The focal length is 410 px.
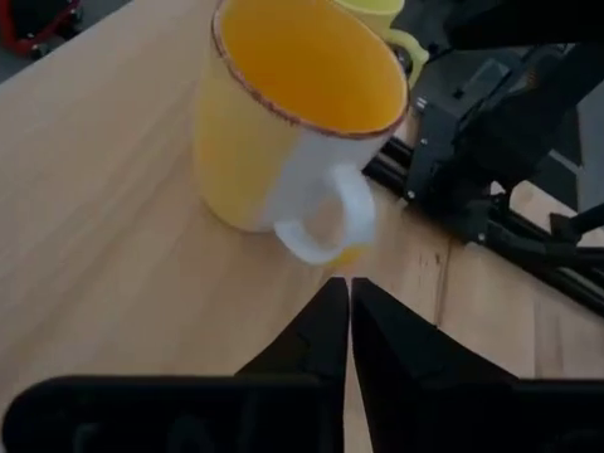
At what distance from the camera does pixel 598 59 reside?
1.132ft

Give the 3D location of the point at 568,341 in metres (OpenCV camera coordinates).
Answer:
(0.336, 0.145, 0.496)

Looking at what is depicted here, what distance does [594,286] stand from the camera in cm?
54.7

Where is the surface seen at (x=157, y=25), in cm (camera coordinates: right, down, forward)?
(-9.4, -13.2, 27.1)

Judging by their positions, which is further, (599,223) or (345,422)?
(599,223)

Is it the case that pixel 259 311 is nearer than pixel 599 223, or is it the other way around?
pixel 259 311

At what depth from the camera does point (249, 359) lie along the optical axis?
0.191 meters

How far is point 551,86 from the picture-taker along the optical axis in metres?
0.370

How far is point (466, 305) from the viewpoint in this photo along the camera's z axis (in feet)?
1.507

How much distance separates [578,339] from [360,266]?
32.2cm

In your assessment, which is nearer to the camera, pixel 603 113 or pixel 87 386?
pixel 87 386

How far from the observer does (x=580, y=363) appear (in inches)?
19.12

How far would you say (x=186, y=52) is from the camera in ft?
0.885

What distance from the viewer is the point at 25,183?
190 millimetres

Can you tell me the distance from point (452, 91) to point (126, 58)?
2.206m

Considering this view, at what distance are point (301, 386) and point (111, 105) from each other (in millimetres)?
234

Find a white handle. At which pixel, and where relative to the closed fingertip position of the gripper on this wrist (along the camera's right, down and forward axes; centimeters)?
(326, 225), offset (0.1, -2.1, 14.1)

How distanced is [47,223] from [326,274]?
14.2 cm
